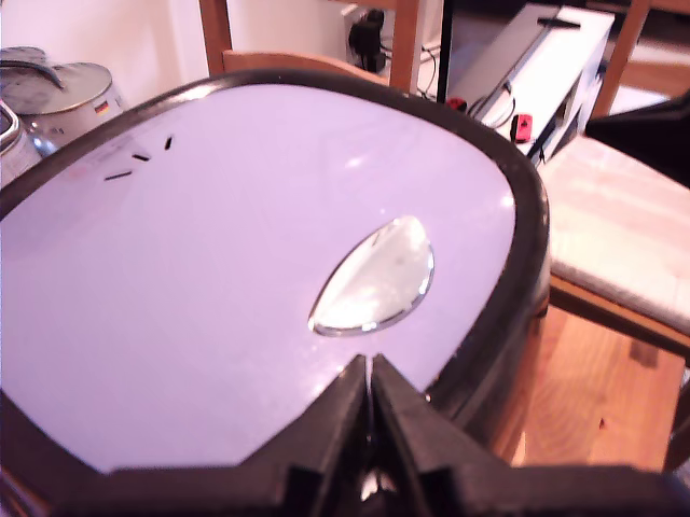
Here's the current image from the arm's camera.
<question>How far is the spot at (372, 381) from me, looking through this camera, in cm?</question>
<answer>12 cm.</answer>
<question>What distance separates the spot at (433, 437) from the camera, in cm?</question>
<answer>9 cm.</answer>
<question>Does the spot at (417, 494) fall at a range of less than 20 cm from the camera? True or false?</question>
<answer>True.</answer>
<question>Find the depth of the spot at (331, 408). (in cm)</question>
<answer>10 cm.</answer>
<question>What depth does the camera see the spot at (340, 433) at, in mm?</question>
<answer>90 mm.</answer>
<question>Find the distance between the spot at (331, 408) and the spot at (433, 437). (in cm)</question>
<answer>2 cm.</answer>
